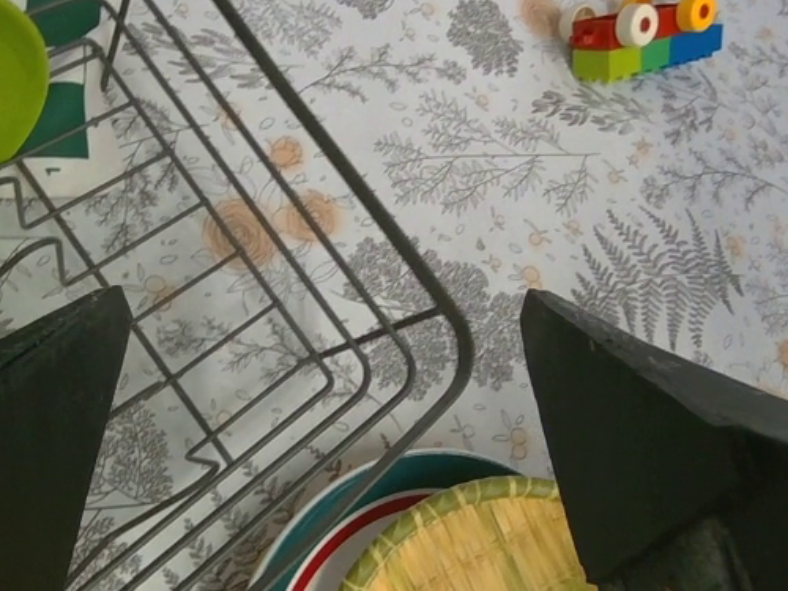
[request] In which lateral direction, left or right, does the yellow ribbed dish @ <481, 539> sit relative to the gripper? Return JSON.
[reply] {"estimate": "right"}
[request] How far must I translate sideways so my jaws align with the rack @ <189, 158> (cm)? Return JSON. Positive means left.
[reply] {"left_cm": 7}
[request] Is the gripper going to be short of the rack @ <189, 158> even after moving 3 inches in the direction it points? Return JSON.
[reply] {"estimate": true}
